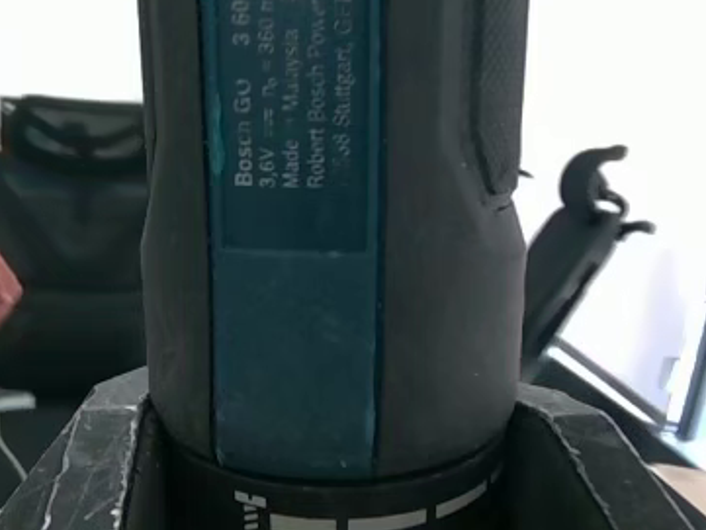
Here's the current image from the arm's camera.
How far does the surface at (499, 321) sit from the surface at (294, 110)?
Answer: 2.7 centimeters
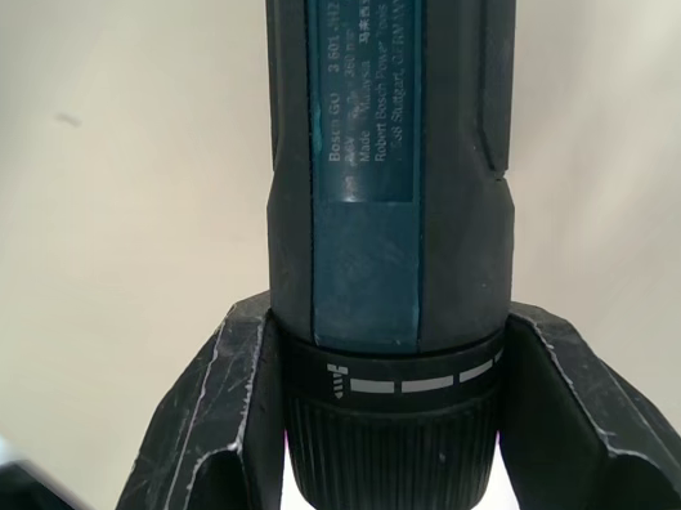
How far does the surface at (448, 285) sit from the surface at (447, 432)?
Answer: 2.4 centimeters
